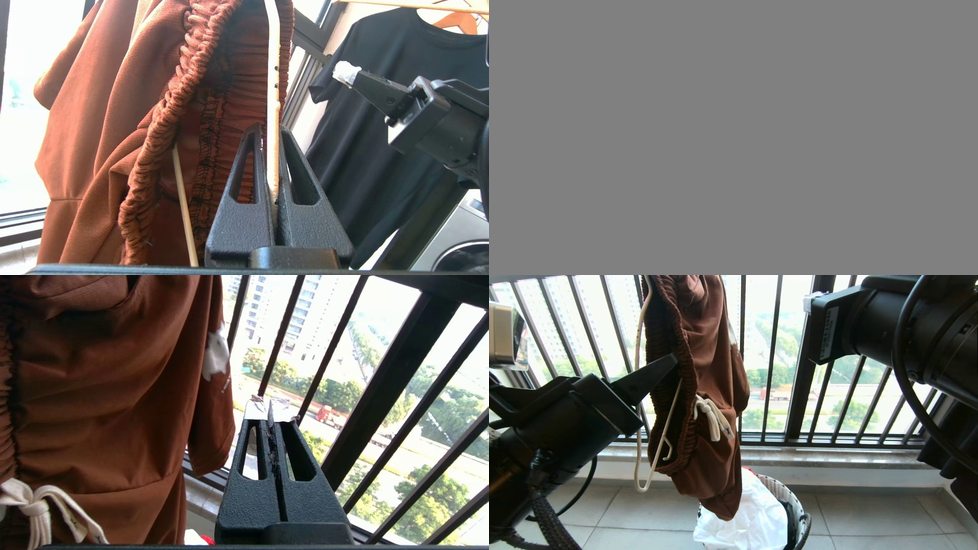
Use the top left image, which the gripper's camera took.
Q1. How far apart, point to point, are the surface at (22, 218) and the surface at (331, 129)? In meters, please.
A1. 0.943 meters

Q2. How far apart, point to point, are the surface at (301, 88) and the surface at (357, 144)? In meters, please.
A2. 0.592 meters

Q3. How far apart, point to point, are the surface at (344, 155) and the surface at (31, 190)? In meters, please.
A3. 0.909 meters

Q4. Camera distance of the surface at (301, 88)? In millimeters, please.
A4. 1302 millimeters

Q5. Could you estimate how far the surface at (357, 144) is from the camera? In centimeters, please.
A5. 78.8 centimeters

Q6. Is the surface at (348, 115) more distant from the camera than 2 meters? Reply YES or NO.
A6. NO

